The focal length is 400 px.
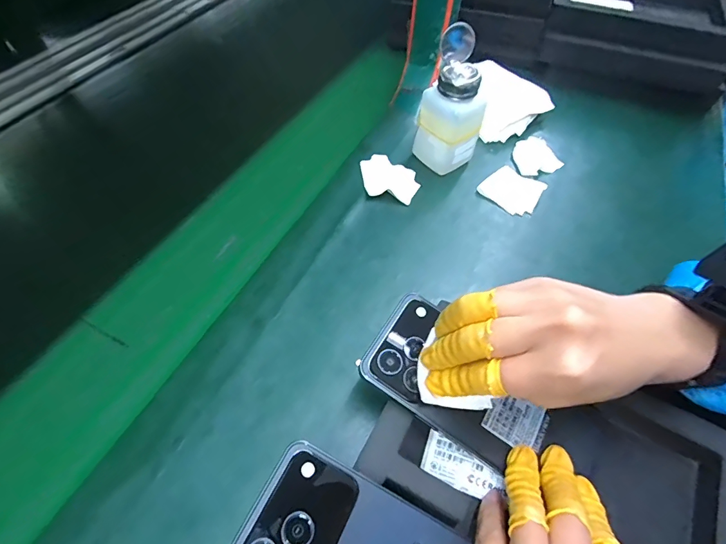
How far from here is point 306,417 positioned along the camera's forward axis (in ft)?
0.968

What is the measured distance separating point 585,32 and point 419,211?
33.3cm

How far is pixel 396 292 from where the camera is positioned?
365 millimetres

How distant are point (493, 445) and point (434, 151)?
305 millimetres

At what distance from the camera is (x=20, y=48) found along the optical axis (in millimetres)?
848

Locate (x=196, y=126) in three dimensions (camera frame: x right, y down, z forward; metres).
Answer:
(-0.329, -0.287, 0.795)

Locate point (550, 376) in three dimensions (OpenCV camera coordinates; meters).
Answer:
(0.093, 0.052, 0.200)

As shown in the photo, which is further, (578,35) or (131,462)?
(578,35)

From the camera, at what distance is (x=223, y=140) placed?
81.5cm

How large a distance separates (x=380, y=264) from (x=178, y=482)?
233mm

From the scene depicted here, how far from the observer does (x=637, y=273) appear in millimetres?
381

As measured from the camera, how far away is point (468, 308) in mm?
230

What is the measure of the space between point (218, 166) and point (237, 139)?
0.227ft

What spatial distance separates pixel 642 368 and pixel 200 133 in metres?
0.821

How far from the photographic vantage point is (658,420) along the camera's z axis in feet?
0.873

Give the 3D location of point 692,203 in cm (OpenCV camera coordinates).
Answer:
(35.1, -7.3, 42.8)

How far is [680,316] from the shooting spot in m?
0.234

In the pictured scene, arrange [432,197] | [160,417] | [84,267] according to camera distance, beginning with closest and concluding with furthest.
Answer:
[160,417], [432,197], [84,267]

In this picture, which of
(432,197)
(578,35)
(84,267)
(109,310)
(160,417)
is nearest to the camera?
(160,417)

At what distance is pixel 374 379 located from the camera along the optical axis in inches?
10.41

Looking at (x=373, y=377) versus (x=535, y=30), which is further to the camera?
(x=535, y=30)

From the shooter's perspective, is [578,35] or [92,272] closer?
[578,35]

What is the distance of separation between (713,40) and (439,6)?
1.057 feet
